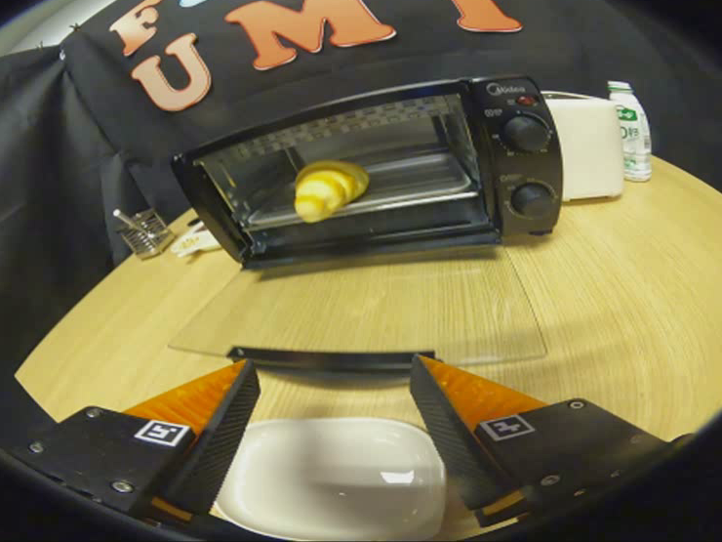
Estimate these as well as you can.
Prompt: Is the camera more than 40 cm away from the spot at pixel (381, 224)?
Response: no

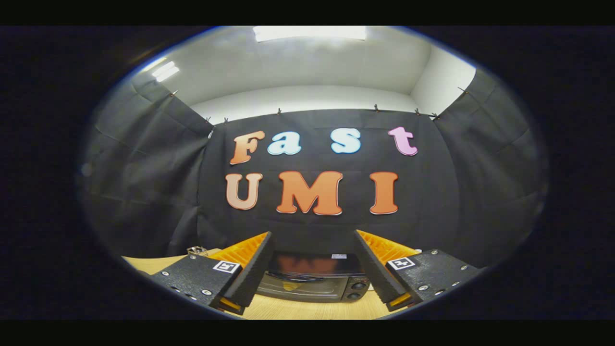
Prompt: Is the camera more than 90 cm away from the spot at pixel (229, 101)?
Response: yes

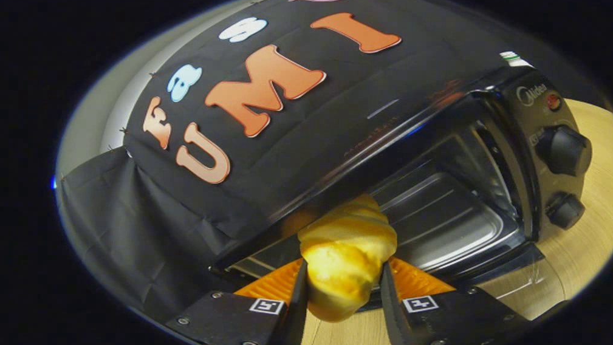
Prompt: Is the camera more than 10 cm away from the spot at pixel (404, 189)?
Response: yes

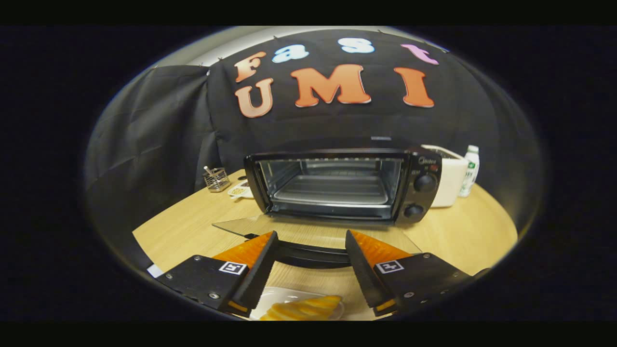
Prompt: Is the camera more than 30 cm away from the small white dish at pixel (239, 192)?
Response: yes

